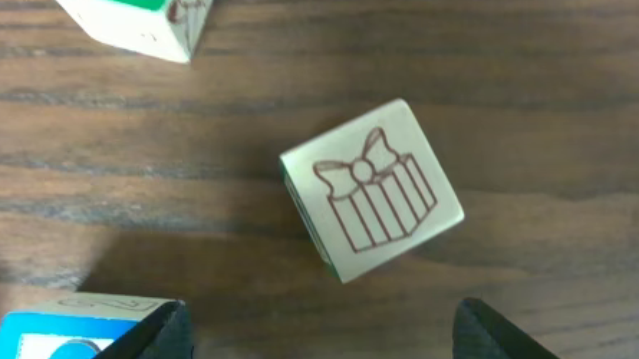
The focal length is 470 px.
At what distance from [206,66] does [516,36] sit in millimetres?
92

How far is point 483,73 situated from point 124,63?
10.2cm

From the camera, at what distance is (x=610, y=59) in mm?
140

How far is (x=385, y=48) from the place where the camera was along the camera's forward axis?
134mm

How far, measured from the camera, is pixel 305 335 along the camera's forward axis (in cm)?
12.2

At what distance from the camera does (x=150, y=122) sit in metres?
0.126

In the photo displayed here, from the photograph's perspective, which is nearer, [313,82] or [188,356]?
[188,356]

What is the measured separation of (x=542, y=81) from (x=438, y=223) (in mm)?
68

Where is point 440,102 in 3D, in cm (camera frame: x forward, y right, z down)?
(13.3, 3.5, -2.2)

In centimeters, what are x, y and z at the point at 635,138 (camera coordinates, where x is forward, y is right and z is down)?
(13.7, 9.3, -1.2)

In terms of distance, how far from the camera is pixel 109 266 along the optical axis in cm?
12.0

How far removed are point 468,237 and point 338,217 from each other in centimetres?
5.0

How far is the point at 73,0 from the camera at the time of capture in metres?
0.104

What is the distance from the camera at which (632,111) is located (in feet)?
0.453

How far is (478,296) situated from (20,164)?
0.418ft

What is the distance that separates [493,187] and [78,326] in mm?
108

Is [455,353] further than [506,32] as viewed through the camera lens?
No

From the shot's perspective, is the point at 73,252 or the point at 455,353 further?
the point at 73,252

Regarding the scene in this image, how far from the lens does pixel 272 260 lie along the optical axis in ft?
0.407

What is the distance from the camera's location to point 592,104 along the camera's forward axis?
137 mm

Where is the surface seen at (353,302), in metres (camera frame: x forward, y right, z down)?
(0.124, 0.009, 0.032)
